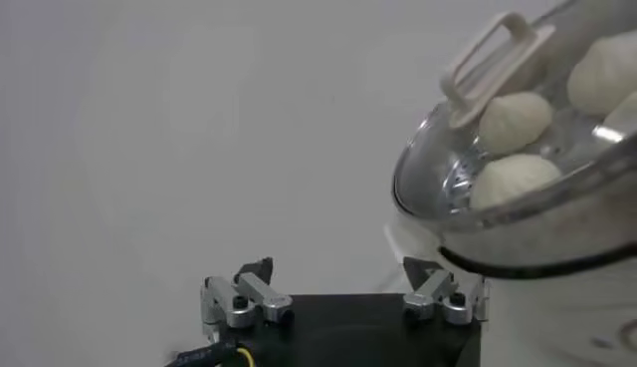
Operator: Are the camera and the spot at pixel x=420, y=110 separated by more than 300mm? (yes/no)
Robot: Yes.
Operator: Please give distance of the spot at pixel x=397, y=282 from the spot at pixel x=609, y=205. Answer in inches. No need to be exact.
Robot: Roughly 20in.
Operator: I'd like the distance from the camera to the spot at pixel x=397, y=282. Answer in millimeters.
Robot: Roughly 643mm.
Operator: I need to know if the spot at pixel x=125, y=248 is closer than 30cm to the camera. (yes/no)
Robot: No.
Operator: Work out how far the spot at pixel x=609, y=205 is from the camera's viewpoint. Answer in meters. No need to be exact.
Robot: Roughly 0.18m.
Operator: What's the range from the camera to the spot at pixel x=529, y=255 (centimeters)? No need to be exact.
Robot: Roughly 22cm.
